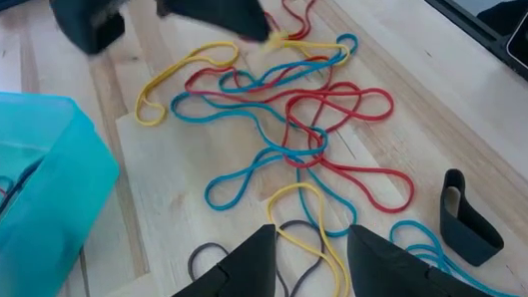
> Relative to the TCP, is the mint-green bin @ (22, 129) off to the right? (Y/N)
N.
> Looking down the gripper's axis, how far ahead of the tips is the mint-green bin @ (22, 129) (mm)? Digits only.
167
